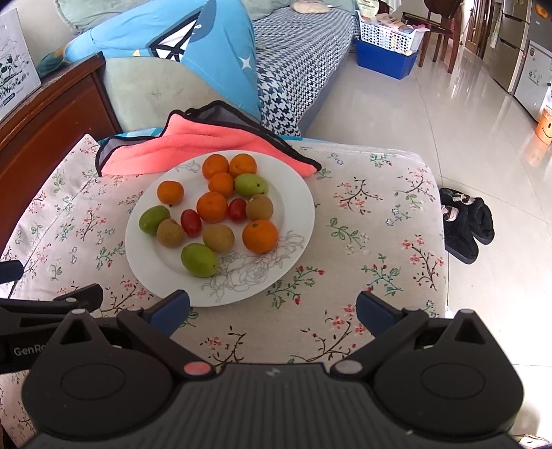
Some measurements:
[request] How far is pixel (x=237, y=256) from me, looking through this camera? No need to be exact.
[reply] 24 cm
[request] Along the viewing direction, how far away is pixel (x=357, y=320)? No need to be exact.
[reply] 20 cm
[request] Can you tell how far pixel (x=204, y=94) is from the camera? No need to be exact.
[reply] 35 cm
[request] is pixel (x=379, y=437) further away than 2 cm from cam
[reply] yes
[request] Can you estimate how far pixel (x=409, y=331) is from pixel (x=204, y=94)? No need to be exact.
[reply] 40 cm
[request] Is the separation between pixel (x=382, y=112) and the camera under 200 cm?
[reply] yes
